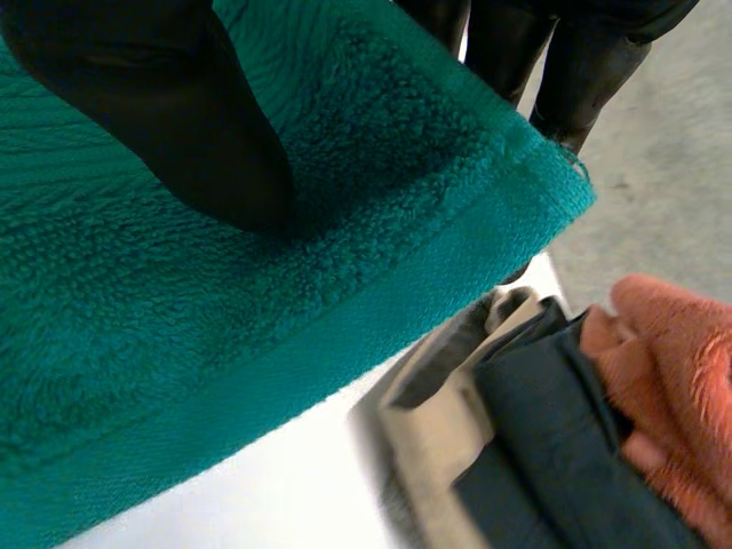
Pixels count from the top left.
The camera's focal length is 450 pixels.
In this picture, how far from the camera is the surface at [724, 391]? About 155 millimetres from the camera.
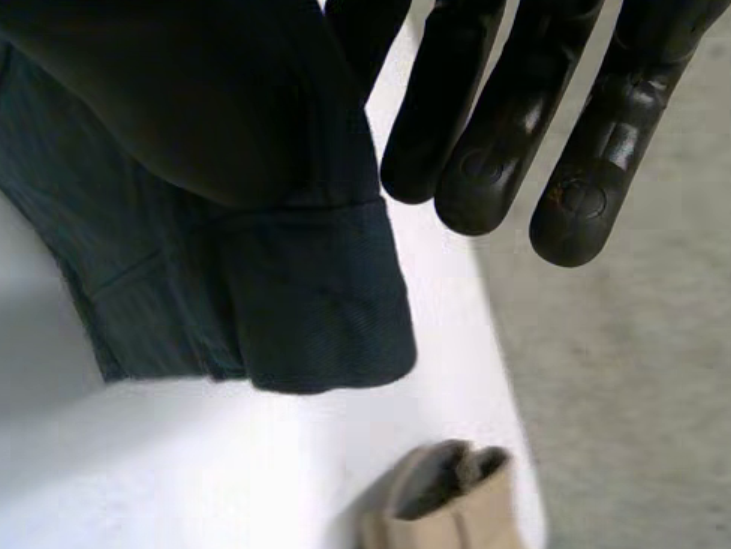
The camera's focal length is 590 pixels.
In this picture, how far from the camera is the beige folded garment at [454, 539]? About 395 millimetres from the camera.
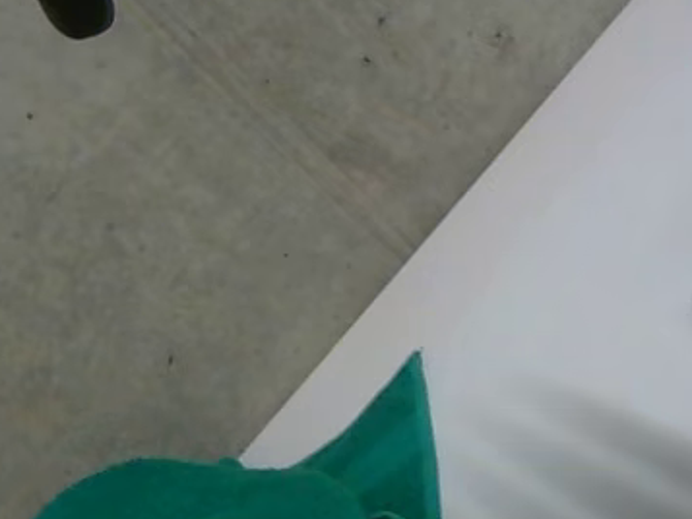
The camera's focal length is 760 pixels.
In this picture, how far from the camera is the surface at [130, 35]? About 623 millimetres from the camera.
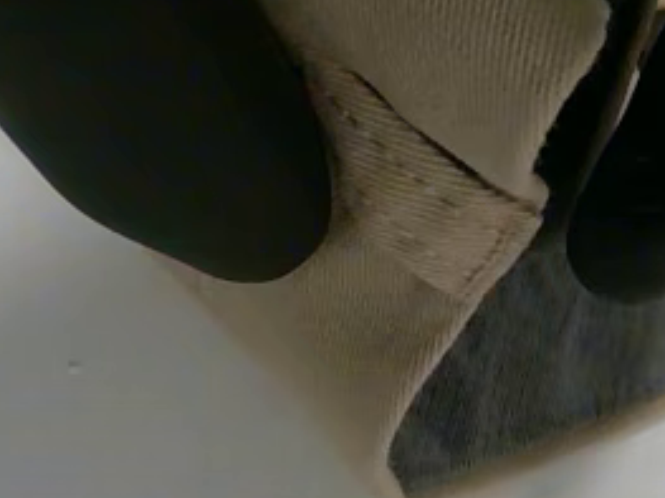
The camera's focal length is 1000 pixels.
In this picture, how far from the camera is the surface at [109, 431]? About 144 millimetres from the camera.
